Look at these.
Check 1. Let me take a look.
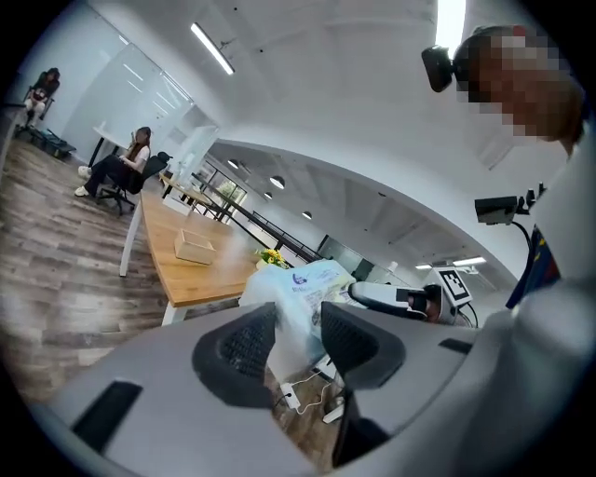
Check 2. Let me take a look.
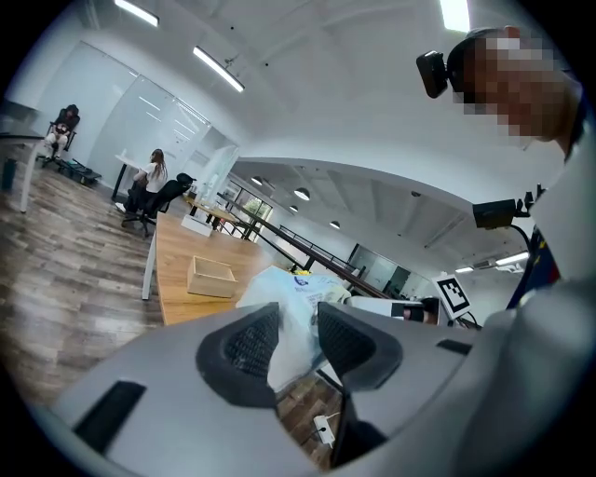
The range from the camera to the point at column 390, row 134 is 4.4 feet.
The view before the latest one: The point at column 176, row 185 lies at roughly 5.1 feet from the camera.
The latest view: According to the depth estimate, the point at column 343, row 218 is 21.3 feet from the camera.
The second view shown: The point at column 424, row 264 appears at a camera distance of 15.4 feet.
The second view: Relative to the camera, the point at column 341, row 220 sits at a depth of 21.3 feet.
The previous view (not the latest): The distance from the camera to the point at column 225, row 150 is 16.2 feet.
